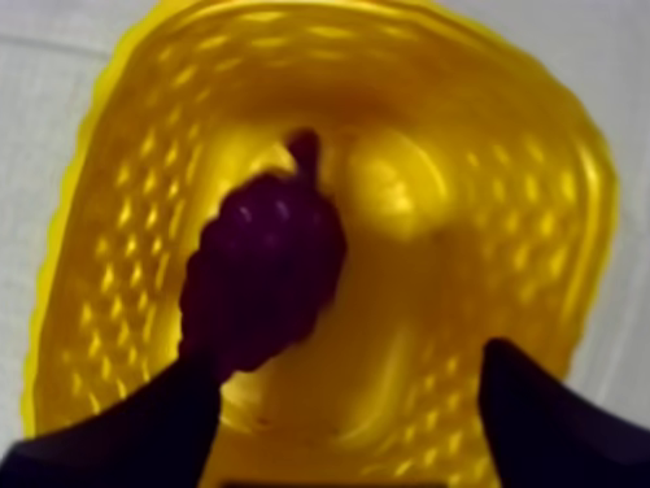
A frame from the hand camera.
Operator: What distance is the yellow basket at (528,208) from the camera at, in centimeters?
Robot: 19.9 cm
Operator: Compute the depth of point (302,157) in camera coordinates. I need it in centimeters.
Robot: 24.3 cm
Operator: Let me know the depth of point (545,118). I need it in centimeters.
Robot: 16.6 cm
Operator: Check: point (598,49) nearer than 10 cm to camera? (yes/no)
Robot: no
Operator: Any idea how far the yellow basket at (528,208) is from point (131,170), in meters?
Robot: 0.159 m
